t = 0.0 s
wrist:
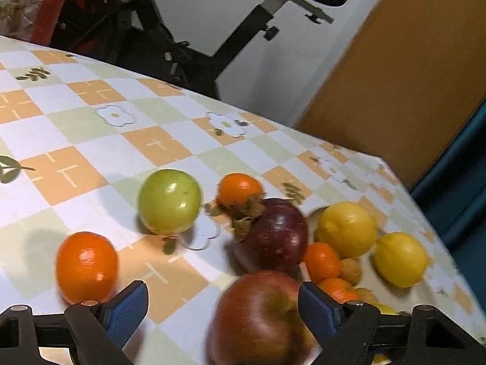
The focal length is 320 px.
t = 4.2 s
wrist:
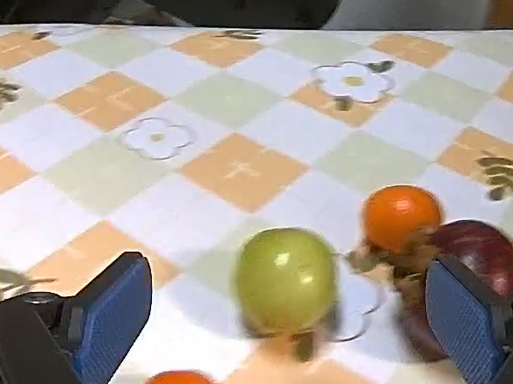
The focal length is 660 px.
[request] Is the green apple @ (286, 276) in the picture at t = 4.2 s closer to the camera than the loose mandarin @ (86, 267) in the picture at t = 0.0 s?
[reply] No.
